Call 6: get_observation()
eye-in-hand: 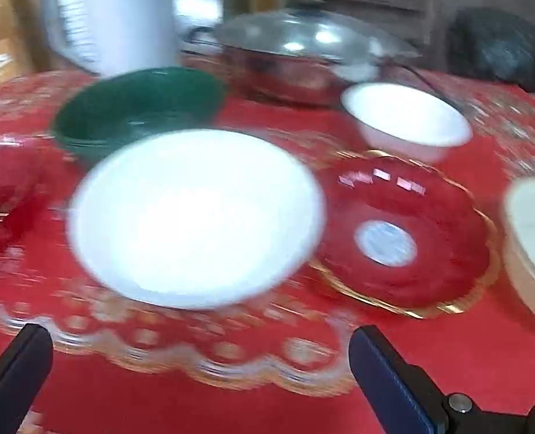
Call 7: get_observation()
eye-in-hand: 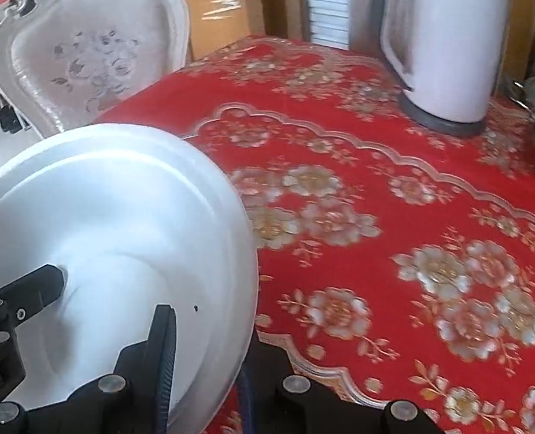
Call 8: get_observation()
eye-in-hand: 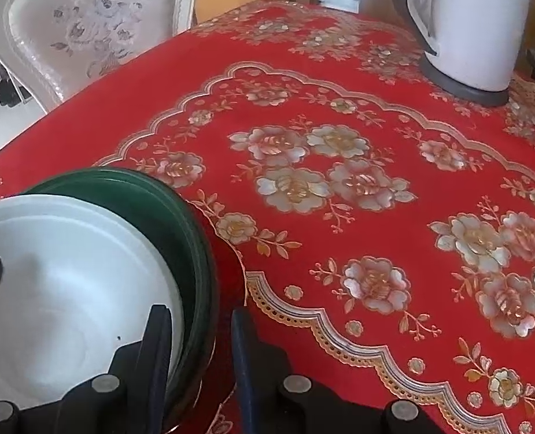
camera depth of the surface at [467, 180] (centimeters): 29.5
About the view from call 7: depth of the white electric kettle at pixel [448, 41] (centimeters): 34.9
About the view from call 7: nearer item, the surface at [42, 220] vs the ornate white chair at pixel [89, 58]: surface at [42, 220]
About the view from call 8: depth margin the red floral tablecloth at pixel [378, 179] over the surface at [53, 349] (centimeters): 15.3
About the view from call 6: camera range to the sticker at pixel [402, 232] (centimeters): 27.0
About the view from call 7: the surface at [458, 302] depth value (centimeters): 25.9
